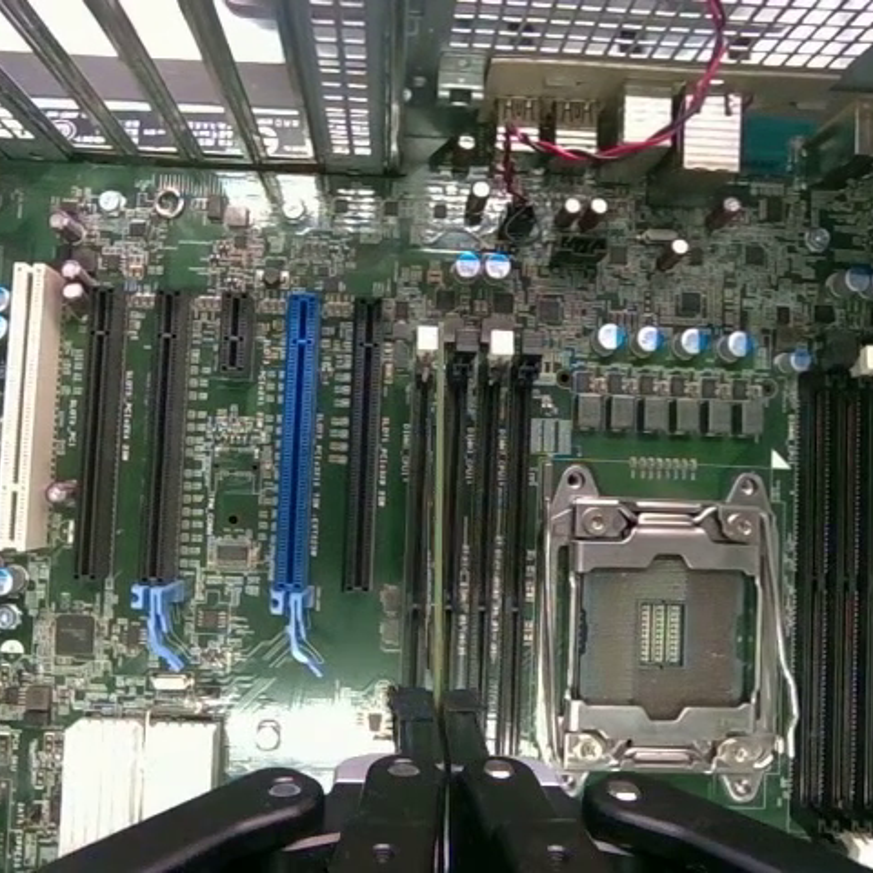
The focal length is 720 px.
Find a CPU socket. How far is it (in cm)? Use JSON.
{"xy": [662, 662], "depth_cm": 22.0}
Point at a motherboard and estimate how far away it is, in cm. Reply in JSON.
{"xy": [573, 446], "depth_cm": 22.5}
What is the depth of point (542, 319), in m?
0.227
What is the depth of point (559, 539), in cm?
22.2
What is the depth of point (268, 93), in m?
0.185
